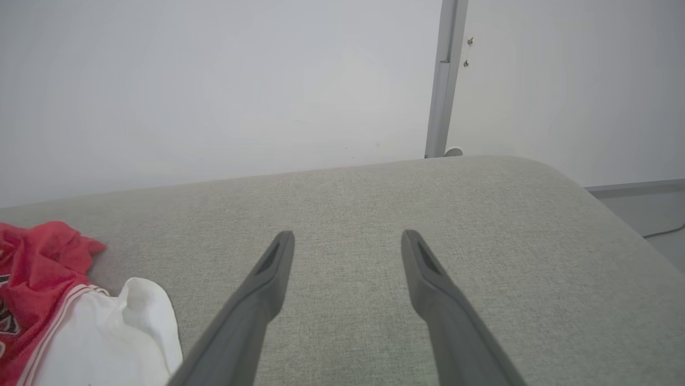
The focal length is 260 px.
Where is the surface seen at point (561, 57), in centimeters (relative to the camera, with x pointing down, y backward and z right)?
(-28.7, -53.9, 46.7)

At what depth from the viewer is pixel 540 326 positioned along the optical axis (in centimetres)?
18.4

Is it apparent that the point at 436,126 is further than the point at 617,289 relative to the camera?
Yes

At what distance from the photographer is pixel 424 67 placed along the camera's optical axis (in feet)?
1.584

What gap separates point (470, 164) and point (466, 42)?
30.3 cm

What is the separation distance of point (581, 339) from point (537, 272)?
0.057 metres

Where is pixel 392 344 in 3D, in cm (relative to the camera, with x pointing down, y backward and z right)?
(10.5, -18.1, 3.5)

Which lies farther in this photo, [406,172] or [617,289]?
[406,172]

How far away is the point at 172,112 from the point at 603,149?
1045mm

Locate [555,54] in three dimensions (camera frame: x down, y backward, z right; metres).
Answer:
(-0.289, -0.536, 0.450)

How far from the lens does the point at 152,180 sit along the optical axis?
0.557m

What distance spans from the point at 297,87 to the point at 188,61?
0.186m

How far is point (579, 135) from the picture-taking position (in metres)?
0.657

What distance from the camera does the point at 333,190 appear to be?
0.327 m

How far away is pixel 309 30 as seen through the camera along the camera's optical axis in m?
0.432

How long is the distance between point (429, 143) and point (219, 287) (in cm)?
51.8

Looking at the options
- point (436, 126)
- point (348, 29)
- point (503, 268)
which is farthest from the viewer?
point (436, 126)

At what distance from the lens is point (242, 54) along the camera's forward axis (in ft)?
1.447

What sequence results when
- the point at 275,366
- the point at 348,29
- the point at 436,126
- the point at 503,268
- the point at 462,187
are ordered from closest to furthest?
the point at 275,366 → the point at 503,268 → the point at 462,187 → the point at 348,29 → the point at 436,126

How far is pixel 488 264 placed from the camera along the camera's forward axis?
22.9 centimetres

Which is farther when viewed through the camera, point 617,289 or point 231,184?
point 231,184

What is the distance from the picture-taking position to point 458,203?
295 millimetres

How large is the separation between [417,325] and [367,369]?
46 millimetres
